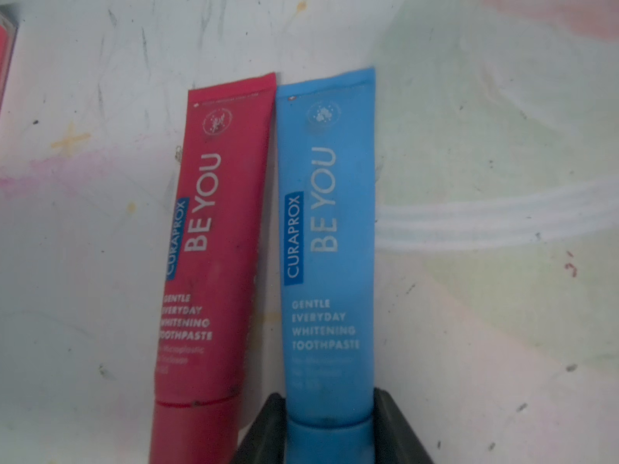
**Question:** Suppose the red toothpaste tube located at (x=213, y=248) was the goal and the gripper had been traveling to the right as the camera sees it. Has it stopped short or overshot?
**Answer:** Overshot

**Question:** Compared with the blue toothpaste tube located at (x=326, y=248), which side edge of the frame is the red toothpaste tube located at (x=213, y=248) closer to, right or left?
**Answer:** Left

